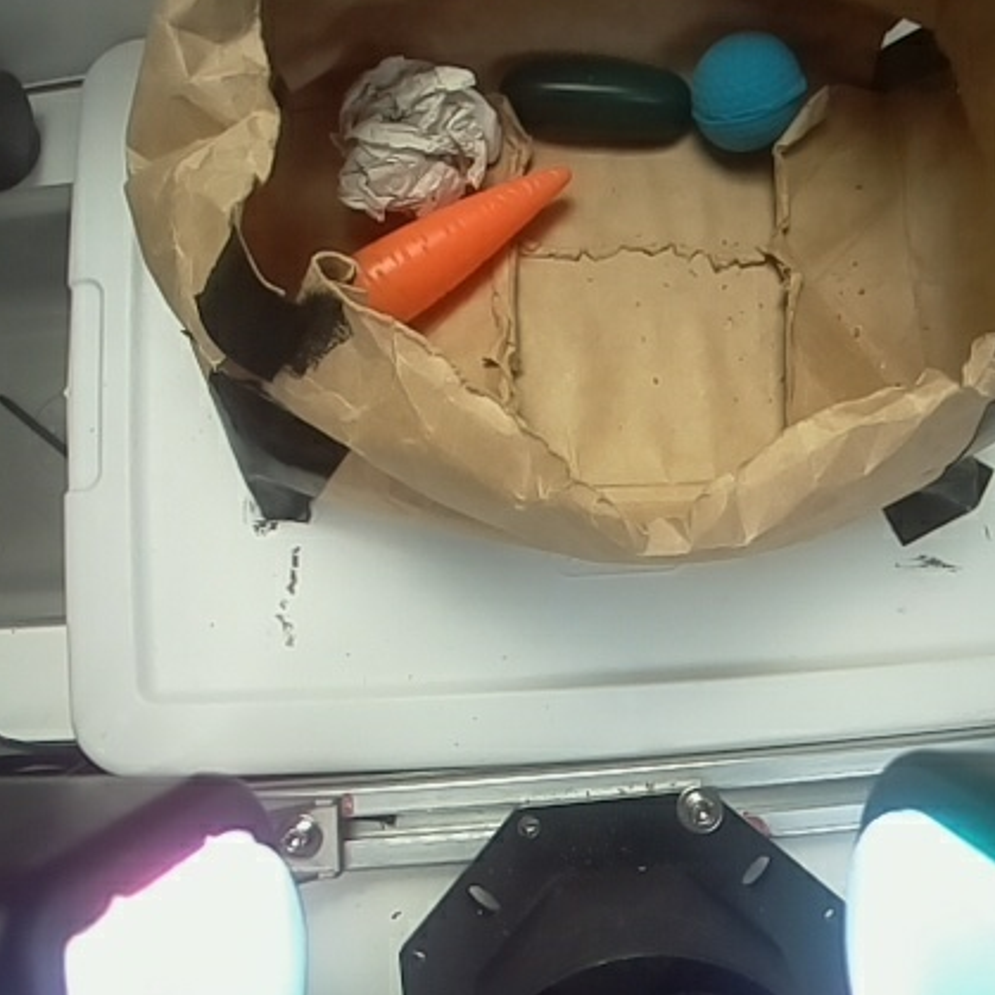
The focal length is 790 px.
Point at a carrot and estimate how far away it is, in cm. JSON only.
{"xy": [414, 267], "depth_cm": 27.3}
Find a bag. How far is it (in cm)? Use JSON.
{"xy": [718, 359], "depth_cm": 29.0}
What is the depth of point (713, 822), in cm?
24.6
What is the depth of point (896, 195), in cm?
28.5
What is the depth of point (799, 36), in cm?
27.3
